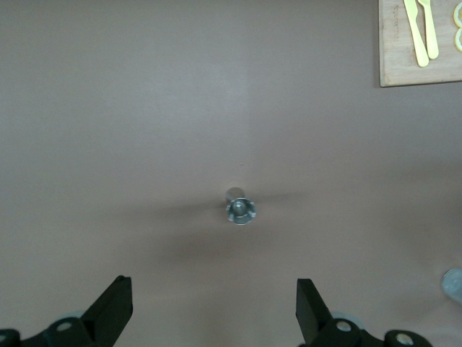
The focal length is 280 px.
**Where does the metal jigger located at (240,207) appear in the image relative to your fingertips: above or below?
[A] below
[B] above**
B

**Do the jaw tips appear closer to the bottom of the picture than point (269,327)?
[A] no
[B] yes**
A

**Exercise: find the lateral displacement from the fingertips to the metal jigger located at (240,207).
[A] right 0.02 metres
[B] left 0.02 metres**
A

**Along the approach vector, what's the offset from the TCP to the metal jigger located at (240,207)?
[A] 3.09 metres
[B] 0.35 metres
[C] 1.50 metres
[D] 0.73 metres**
B

